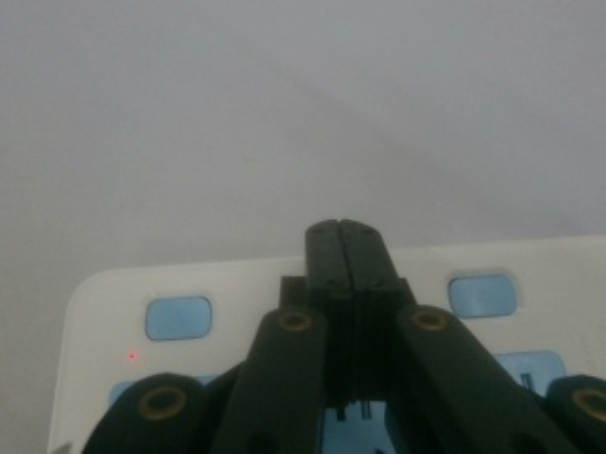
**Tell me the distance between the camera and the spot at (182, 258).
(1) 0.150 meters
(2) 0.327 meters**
1

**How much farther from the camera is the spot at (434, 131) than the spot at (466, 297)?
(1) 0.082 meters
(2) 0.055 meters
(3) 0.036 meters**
2

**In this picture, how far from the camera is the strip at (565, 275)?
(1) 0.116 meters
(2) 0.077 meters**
1

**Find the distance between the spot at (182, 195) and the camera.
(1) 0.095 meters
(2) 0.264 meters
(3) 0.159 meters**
3

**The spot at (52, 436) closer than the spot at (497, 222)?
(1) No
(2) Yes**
2

